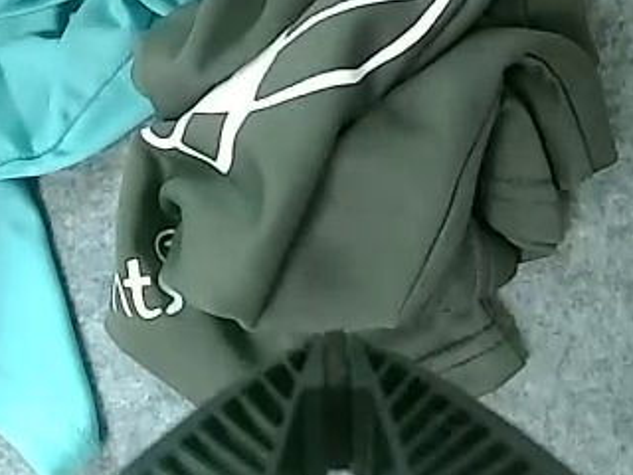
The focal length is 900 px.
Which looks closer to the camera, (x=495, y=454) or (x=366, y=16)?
(x=495, y=454)

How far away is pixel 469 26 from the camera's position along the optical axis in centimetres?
21.1

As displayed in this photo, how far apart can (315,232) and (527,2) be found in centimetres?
7.8

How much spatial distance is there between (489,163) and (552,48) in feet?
0.104

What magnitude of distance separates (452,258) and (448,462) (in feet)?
0.372

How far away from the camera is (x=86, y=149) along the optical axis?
0.244 m

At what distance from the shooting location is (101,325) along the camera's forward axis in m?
0.257

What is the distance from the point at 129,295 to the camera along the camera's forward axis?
0.235 m

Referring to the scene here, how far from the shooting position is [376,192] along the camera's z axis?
20.7 centimetres

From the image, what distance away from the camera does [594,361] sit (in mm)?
253

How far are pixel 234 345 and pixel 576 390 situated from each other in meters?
0.099

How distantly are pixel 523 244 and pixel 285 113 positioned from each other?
0.239 ft

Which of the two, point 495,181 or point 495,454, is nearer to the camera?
point 495,454

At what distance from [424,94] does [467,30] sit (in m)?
0.022

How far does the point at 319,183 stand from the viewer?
0.206m

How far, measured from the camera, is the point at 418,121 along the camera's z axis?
207mm

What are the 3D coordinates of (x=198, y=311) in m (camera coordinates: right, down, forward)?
(-0.029, 0.018, 0.229)

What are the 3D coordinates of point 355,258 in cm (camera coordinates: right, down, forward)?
(0.9, 0.5, 21.1)

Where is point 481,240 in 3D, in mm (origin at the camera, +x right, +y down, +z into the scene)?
(41, 1, 222)

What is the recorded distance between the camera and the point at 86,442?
0.843ft
